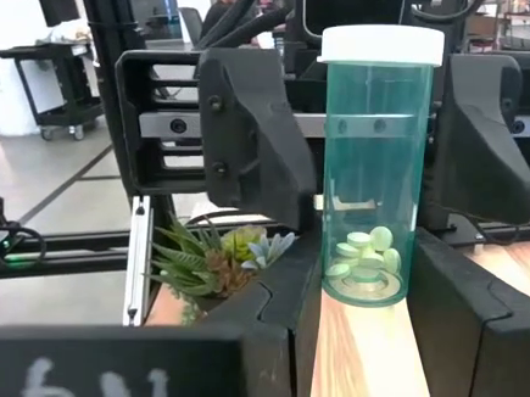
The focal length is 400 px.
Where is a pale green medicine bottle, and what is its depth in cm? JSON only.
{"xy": [383, 57], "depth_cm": 8.1}
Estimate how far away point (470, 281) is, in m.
0.073
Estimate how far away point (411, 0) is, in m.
0.167
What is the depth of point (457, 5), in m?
0.425
